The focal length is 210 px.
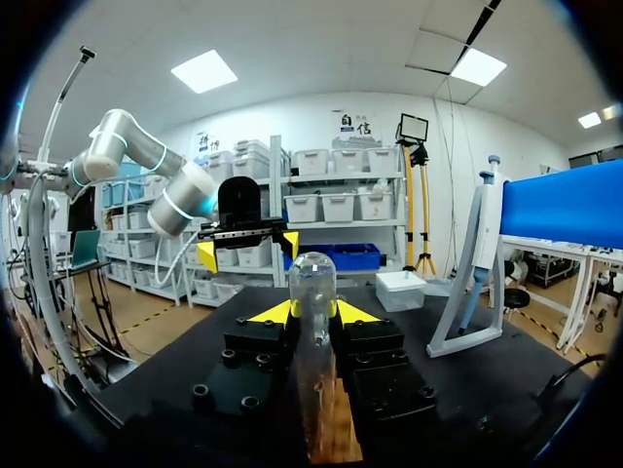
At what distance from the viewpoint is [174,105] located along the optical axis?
1991 millimetres

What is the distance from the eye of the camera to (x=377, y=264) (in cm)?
168.0

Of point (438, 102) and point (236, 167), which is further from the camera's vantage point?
point (438, 102)

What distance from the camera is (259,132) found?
93.40 inches

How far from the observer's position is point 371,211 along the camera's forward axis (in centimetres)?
168.7

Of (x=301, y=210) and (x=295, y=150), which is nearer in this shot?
(x=301, y=210)

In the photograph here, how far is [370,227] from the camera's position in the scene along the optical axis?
7.440 feet

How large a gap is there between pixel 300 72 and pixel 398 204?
1832 millimetres

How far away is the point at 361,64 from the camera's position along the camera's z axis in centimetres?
166.4

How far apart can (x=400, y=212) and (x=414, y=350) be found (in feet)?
6.315

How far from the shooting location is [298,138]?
7.596ft

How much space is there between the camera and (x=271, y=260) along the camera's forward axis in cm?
208.4

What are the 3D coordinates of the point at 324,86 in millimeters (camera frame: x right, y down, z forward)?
(110, -1765, 2128)

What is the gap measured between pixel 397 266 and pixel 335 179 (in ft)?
3.197

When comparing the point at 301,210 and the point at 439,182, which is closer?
the point at 301,210

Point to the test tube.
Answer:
[311, 285]

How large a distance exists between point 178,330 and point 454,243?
10.464 feet

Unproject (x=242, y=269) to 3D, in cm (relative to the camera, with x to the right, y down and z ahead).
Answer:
(-70.3, 40.2, 186.6)
